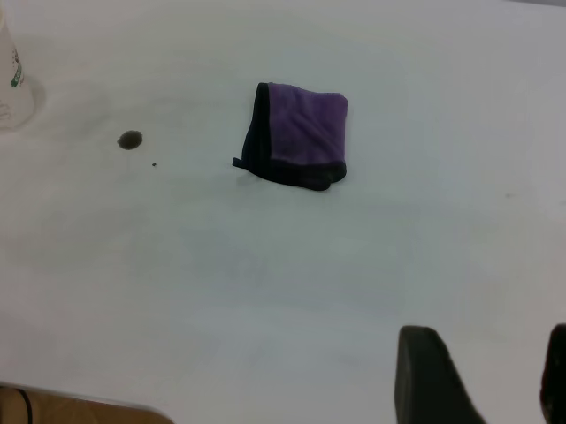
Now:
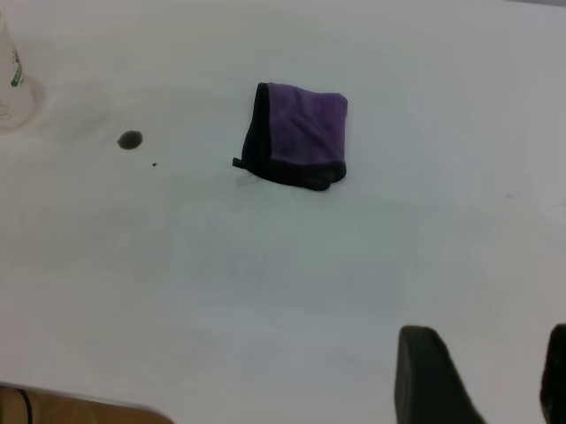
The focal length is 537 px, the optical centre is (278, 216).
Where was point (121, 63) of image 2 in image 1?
[121, 62]
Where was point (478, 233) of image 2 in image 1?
[477, 233]
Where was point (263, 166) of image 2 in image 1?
[263, 166]
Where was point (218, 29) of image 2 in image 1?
[218, 29]
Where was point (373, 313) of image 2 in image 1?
[373, 313]
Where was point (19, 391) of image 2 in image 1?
[19, 391]
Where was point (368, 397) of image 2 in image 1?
[368, 397]
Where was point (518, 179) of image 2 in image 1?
[518, 179]
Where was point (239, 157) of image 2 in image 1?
[239, 157]
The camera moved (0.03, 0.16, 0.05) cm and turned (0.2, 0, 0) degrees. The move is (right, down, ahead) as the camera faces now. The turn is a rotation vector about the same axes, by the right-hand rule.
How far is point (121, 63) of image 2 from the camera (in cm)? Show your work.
Match in image 1: (121, 62)
Lens distortion: small
Without the rotation = (121, 62) rotated by (-0.2, 0, 0) degrees = (121, 64)
Parallax in y = 64 − 63 = 1 px, too small to triangulate
Depth by eye ≈ 65.7 cm
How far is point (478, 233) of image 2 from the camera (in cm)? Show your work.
Match in image 1: (477, 233)
Lens distortion: small
Without the rotation = (477, 233) rotated by (-0.2, 0, 0) degrees = (477, 235)
Parallax in y = 235 − 233 = 2 px, too small to triangulate
Depth by eye ≈ 53.8 cm
